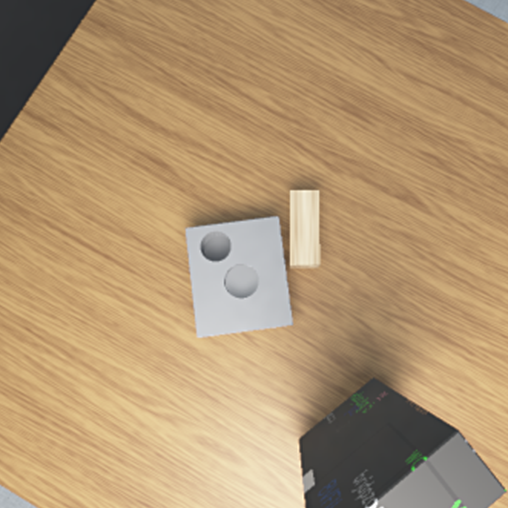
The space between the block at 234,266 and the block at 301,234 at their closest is 0.4 cm.
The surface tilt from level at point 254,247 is 0°.
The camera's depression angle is 82°.
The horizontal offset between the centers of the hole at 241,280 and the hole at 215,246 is 3.5 cm.
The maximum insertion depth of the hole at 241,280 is 0.8 cm.
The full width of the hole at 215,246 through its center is 2.5 cm.
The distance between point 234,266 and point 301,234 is 6.1 cm.
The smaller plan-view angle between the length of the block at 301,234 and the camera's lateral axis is 90°.
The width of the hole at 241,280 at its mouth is 2.8 cm.
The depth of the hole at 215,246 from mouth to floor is 2.0 cm.
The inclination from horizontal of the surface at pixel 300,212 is 0°.
